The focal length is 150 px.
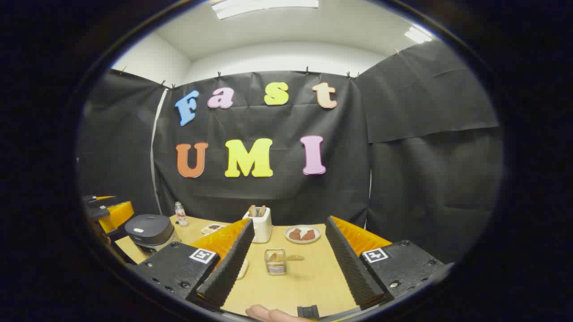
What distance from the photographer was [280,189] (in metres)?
1.005

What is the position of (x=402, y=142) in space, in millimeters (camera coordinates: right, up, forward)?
(754, 158, 715)

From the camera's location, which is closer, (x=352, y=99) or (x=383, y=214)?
(x=383, y=214)

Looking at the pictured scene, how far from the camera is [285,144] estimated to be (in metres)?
1.035

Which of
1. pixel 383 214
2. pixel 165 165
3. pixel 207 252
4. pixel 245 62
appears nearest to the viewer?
pixel 207 252

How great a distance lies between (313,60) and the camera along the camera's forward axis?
1.191m

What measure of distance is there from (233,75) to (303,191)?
1.332 m

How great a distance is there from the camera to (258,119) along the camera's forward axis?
104.7 centimetres

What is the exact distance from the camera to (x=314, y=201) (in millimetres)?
1003

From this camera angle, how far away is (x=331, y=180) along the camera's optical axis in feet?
3.313

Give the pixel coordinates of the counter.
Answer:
[309, 277]

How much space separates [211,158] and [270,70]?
104.4cm

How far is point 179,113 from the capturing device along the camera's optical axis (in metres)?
0.997

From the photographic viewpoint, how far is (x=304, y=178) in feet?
3.317

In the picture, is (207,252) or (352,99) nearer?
(207,252)

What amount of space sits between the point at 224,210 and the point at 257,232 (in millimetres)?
453

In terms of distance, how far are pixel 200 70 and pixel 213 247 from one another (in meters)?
2.070

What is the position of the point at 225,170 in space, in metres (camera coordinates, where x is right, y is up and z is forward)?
(-0.466, -0.056, 1.007)
